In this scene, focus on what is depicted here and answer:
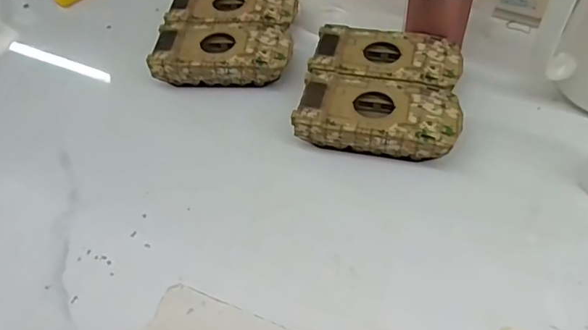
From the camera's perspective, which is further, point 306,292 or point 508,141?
point 508,141

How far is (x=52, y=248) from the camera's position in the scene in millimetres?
285

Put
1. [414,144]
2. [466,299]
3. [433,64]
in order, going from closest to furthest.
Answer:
[466,299] < [414,144] < [433,64]

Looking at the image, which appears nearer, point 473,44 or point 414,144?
point 414,144

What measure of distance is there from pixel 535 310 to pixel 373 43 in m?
0.196

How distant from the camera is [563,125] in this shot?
0.323 m

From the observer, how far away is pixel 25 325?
10.02 inches

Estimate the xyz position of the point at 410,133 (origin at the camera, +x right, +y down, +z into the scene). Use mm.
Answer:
(67, -18, 293)

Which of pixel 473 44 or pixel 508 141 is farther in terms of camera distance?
pixel 473 44

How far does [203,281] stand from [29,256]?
101 millimetres

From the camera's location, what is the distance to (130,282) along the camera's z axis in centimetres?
26.7

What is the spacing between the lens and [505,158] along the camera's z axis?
312 millimetres

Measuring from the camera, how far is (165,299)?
0.855ft

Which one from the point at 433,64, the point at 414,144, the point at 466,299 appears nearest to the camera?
the point at 466,299

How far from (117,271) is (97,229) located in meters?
0.031

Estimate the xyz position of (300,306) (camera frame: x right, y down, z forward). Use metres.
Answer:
(0.003, 0.071, 0.255)

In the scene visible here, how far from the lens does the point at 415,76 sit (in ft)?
1.066

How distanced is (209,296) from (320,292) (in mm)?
57

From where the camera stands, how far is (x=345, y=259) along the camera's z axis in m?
0.272

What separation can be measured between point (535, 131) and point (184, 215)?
224 mm

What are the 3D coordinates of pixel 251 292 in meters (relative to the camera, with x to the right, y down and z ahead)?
(-0.022, 0.066, 0.263)

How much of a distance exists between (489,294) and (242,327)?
0.410ft

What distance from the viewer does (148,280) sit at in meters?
0.268
